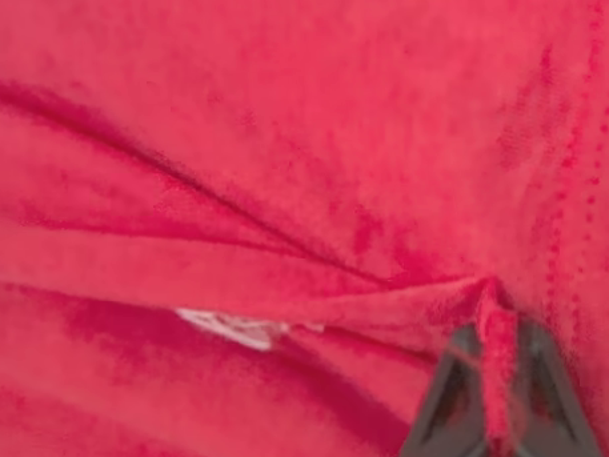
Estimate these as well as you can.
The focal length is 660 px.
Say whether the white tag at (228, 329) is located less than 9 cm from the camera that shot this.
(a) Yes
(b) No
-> b
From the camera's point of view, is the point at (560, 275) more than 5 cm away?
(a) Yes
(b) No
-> a
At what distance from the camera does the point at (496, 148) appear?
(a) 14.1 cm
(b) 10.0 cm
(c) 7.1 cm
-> b
